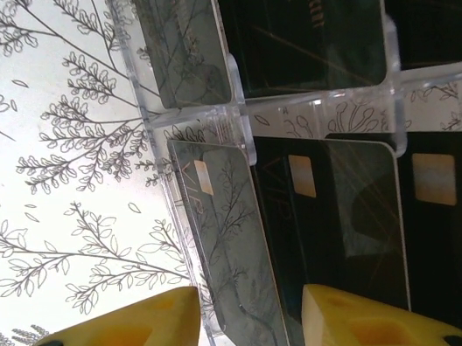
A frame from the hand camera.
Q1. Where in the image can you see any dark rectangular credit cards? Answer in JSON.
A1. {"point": [332, 241]}

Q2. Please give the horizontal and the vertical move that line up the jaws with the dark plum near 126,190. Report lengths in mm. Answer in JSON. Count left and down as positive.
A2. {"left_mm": null, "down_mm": null}

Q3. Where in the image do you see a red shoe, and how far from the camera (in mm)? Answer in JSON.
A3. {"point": null, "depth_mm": null}

